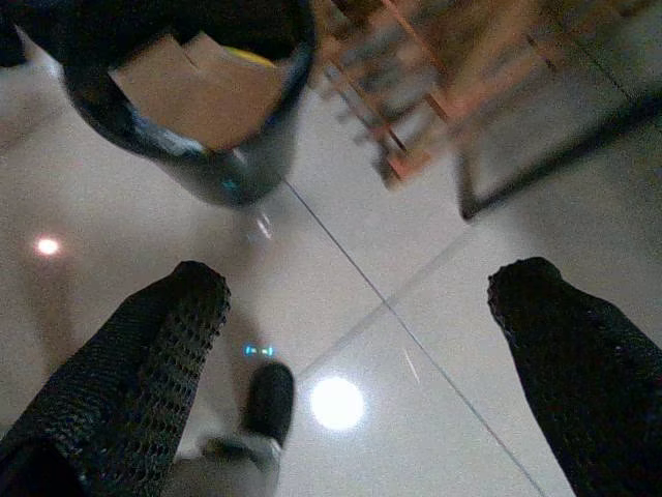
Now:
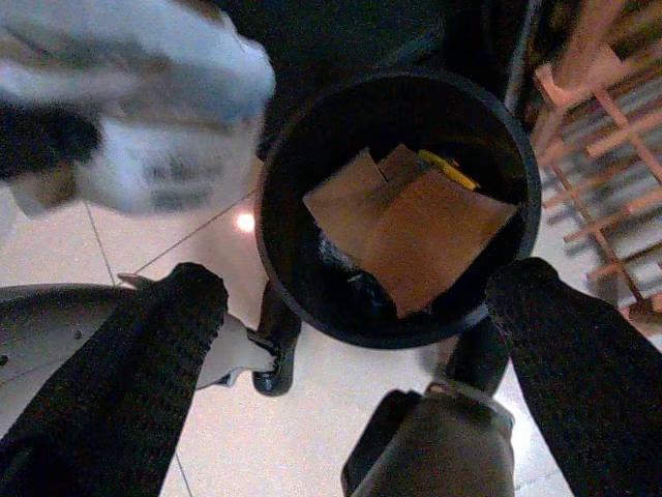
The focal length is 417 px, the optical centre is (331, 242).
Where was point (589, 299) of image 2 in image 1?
on the gripper
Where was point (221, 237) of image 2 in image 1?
[35, 159]
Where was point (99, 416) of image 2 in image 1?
on the gripper
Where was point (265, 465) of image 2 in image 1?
hidden
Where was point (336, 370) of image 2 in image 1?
hidden
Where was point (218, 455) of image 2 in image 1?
hidden
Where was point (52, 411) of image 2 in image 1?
on the gripper
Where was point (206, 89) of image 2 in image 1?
out of view
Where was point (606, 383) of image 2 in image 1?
on the gripper
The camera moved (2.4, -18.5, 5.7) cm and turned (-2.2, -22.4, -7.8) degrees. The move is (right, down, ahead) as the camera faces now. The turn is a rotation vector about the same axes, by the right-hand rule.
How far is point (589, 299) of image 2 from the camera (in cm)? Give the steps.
Match in image 1: it moves with the camera, so can't triangulate
Depth by eye ≈ 7.8 cm
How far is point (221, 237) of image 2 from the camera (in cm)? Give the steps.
Match in image 1: (35, 159)
Lens distortion: small
Corrected for the turn = (35, 159) rotated by (2.2, 22.4, 7.8) degrees = (245, 133)
Shift in y = 133 - 237 = -104 px
Pixels from centre = 133 - 242 = -109 px
Depth = (focal length · move down - pixels from centre · move ahead) / shift = (417 · (-18.5) - (-109) · 5.7) / (-104) = (-7714.5 - (-621.3)) / (-104) = -7093.2 / (-104) = 68.2 cm
